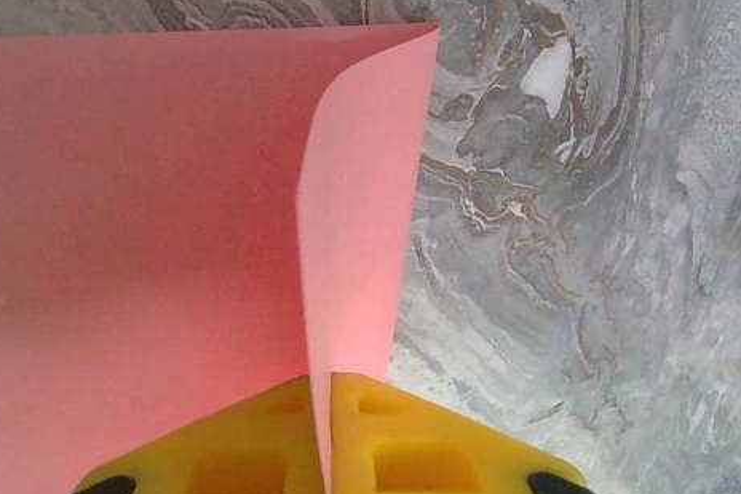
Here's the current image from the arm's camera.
> left or right of the gripper, the paper at (133, 226)?
left
> Based on the hand-eye camera, up or down to aim at the paper at (133, 226)?
up
